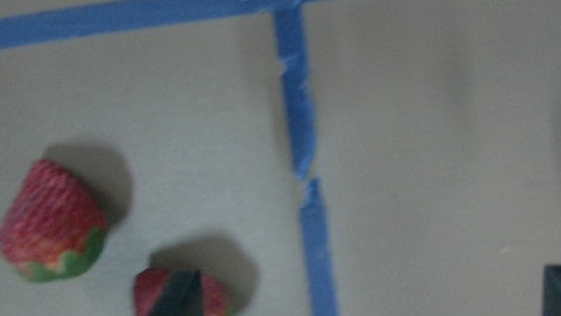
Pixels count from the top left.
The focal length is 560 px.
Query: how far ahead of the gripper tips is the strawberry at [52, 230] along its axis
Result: 1.0 cm
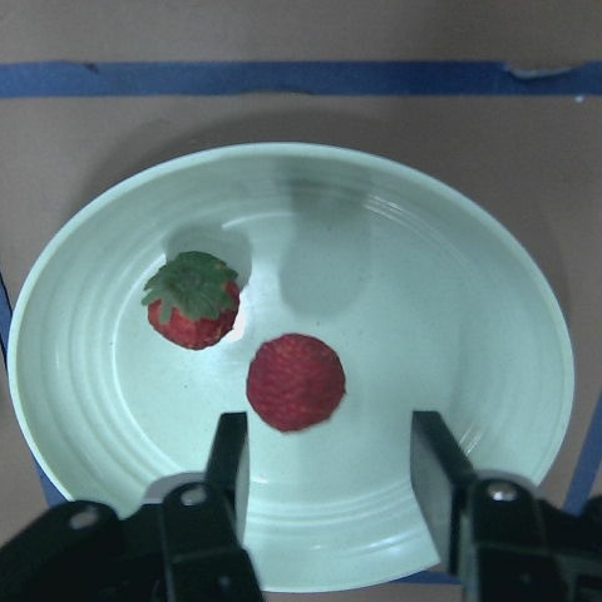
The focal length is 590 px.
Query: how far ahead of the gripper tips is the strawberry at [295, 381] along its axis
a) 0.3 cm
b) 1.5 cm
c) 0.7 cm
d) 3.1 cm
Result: d
